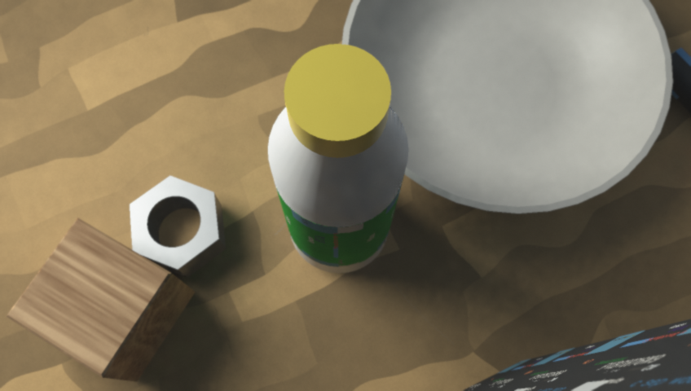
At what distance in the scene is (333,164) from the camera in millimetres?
200

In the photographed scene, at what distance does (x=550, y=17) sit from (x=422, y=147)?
102 millimetres

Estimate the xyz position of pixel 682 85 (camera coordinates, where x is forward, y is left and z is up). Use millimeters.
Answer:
(328, -167, 55)

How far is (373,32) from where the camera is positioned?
0.329 m

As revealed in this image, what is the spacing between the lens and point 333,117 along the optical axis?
0.183m

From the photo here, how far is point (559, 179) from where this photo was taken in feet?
1.016

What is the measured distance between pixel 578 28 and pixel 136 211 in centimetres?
23.8

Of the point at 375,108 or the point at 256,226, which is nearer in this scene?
the point at 375,108

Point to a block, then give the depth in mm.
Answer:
(102, 303), 262 mm

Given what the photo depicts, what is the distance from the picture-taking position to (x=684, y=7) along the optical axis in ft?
1.177

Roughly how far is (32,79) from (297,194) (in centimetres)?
20.3

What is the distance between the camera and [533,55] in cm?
34.5

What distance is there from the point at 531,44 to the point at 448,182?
0.320 feet

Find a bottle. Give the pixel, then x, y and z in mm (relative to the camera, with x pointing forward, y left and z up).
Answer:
(338, 157), at (193, 2, 11)

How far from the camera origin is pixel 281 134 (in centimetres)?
21.2

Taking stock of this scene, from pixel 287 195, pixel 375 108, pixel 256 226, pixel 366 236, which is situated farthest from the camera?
pixel 256 226

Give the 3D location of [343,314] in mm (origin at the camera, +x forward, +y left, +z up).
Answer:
(308, 1, -55)

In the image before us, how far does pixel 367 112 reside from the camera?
183 millimetres
